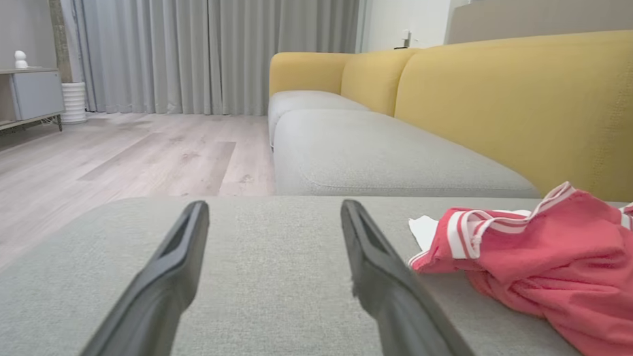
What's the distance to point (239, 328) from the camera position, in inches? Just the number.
9.9
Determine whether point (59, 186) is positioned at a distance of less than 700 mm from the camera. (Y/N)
N
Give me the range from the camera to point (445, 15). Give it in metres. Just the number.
1.930
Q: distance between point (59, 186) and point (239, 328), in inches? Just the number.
65.1
